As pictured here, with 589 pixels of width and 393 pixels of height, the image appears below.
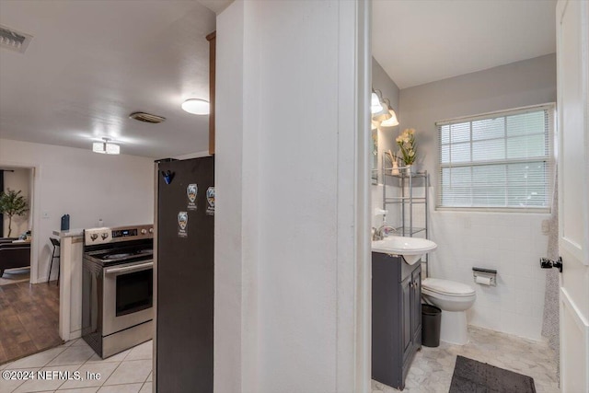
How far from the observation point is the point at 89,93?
248cm

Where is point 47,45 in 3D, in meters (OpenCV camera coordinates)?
(-1.62, -0.99, 1.71)

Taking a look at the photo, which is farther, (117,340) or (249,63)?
(117,340)

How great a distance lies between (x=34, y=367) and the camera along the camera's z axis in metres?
2.16

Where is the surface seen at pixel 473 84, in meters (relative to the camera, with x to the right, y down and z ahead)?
(1.92, -1.20, 2.79)

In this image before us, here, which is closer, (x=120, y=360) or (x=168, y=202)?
(x=168, y=202)

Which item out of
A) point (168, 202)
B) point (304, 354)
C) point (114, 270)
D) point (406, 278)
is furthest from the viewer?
point (114, 270)

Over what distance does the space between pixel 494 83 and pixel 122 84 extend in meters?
3.60

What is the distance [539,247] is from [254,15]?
10.0ft

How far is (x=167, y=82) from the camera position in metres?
2.27

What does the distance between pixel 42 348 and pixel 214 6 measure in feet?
10.7

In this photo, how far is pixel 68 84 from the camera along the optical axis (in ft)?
7.48

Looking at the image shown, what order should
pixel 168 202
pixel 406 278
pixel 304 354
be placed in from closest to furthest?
pixel 304 354 < pixel 168 202 < pixel 406 278

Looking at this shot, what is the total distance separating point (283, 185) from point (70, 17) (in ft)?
5.30

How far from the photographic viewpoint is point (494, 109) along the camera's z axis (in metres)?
2.68

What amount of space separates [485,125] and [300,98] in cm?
275

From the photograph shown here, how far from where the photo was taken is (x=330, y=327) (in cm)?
86

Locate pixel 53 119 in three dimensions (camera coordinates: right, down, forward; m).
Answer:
(-3.01, -0.97, 3.26)

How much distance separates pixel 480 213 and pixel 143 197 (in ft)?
21.6

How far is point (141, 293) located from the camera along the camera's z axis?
2.50 metres

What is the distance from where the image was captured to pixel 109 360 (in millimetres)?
2256

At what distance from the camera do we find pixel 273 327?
101 cm

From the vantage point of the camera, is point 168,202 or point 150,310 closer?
point 168,202
